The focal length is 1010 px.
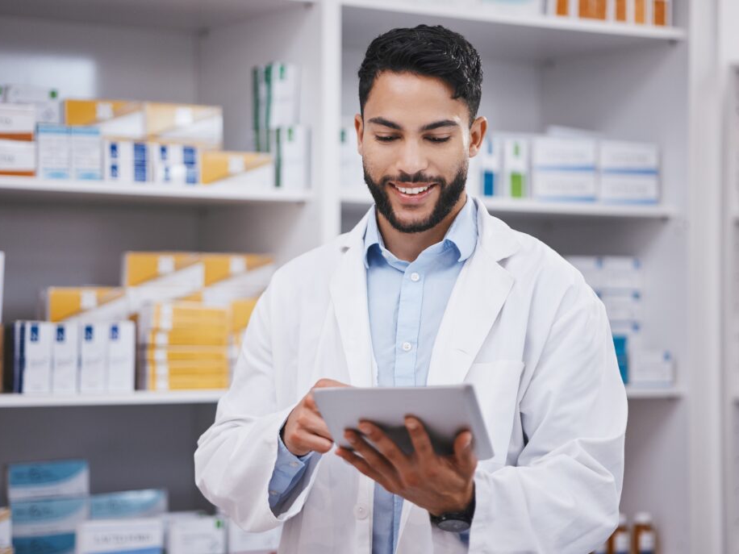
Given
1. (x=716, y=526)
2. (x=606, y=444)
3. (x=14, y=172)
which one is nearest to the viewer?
(x=606, y=444)

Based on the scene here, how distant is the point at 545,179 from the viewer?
10.1ft

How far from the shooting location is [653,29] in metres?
3.12

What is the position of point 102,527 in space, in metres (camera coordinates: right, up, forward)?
(-0.67, -0.63, 2.57)

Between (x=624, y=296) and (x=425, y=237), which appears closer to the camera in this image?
(x=425, y=237)

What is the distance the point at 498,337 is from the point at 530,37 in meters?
1.77

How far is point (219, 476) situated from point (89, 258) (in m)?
1.57

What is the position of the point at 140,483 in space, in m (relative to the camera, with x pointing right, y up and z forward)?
(-0.71, -0.64, 3.14)

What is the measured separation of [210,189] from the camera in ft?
8.75

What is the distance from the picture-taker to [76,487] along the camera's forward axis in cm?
269

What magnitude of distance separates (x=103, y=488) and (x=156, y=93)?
1225 mm

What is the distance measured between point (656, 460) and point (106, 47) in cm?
214

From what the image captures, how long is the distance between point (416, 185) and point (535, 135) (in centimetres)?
193

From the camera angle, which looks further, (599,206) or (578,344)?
(599,206)

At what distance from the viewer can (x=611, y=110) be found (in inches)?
135

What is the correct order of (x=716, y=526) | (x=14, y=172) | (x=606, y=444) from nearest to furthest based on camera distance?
(x=606, y=444) → (x=14, y=172) → (x=716, y=526)

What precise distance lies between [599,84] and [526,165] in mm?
583

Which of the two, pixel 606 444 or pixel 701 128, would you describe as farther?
pixel 701 128

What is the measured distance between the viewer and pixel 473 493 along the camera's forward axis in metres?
1.44

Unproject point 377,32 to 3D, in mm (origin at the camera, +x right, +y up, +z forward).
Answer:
(26, 739, 3070)

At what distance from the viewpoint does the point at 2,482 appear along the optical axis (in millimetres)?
2946

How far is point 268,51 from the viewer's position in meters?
2.94

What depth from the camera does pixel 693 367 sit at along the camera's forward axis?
3090 mm
